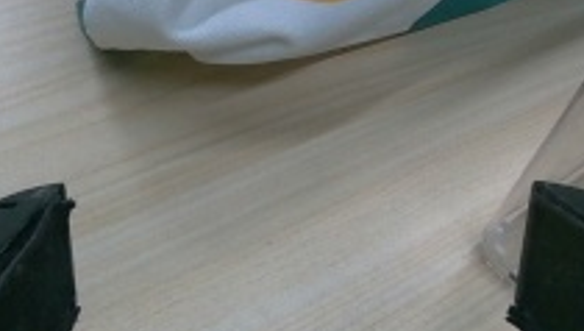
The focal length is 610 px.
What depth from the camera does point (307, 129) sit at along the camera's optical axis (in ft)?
0.661

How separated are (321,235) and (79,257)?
6.8 centimetres

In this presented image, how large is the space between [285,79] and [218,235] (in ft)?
0.231

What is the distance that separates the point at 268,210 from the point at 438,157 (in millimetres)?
61

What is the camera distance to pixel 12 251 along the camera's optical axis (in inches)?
2.96

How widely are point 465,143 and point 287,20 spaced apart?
73 mm

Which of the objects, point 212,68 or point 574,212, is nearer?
point 574,212

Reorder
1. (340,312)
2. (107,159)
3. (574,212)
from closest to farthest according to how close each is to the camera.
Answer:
(574,212), (340,312), (107,159)

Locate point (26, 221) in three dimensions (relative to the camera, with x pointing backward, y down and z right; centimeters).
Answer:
(-8.2, 0.8, -3.7)

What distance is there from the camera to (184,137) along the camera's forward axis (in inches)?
7.57

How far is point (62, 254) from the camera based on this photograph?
0.092 m

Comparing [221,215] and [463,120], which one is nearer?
[221,215]

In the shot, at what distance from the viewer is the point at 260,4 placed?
0.615 ft

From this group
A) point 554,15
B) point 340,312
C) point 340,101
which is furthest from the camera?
point 554,15

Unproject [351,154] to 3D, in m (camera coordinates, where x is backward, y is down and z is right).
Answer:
(-0.197, -0.004, 0.019)

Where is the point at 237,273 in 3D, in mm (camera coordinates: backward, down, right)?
(-164, 30, -15)

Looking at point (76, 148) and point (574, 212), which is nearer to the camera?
point (574, 212)

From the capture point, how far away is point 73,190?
174 millimetres

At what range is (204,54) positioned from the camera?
0.612 ft

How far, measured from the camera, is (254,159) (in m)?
0.190

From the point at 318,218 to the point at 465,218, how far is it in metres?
0.045

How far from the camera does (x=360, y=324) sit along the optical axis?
6.26 inches

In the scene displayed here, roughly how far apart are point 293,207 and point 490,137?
7.6cm
